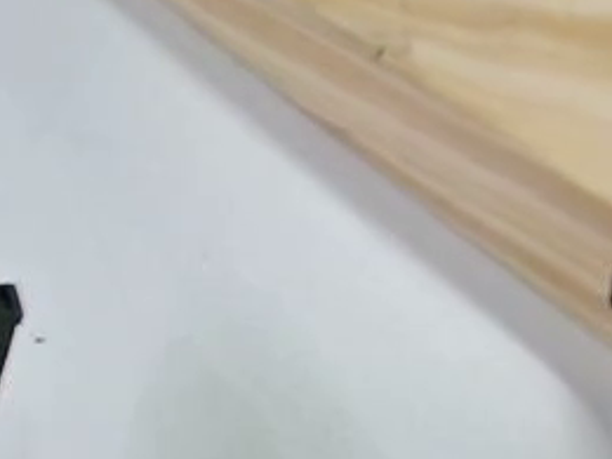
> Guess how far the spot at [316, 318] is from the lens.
about 128 millimetres
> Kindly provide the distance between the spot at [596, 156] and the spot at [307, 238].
about 53 millimetres
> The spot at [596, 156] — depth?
about 110 millimetres
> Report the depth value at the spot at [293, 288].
about 132 millimetres
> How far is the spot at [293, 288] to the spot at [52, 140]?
about 68 millimetres
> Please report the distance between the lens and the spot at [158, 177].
about 150 millimetres
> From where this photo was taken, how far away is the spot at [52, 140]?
about 159 millimetres
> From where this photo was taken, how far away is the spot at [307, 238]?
about 139 millimetres
